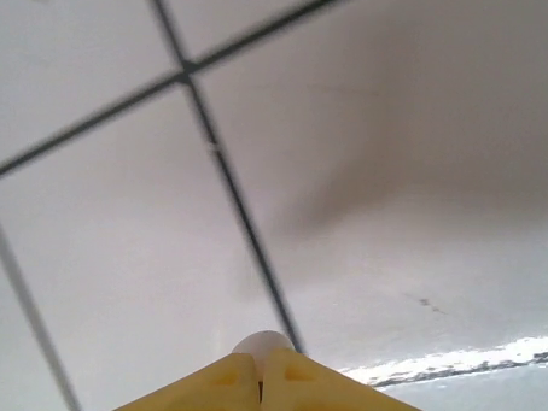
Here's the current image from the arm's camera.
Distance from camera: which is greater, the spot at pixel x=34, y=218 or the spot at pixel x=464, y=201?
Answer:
the spot at pixel x=34, y=218
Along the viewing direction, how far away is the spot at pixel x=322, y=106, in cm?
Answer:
about 12 centimeters
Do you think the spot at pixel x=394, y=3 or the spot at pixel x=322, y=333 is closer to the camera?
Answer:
the spot at pixel x=394, y=3
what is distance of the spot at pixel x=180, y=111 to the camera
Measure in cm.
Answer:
about 14 centimeters
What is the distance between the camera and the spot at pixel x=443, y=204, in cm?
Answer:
about 12 centimeters
